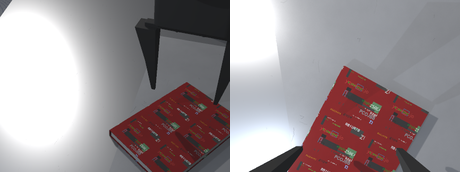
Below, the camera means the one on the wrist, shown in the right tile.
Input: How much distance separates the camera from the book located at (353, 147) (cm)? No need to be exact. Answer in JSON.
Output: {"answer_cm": 19}
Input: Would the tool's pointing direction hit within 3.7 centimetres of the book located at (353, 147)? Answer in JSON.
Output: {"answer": true}
